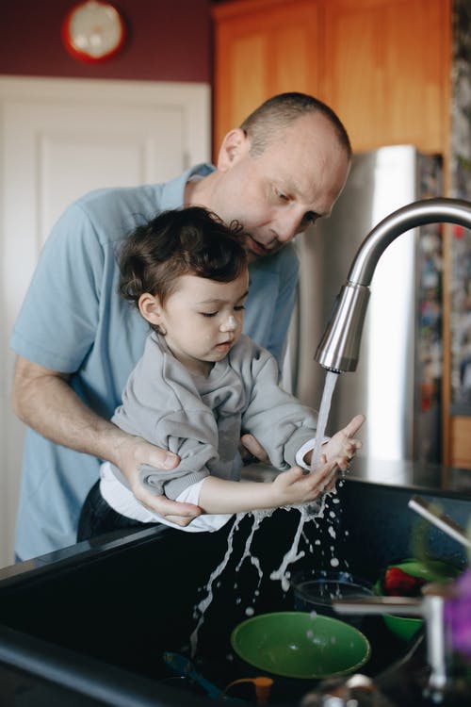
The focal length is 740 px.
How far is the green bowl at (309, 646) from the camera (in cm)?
91.2
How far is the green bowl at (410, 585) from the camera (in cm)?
105.0
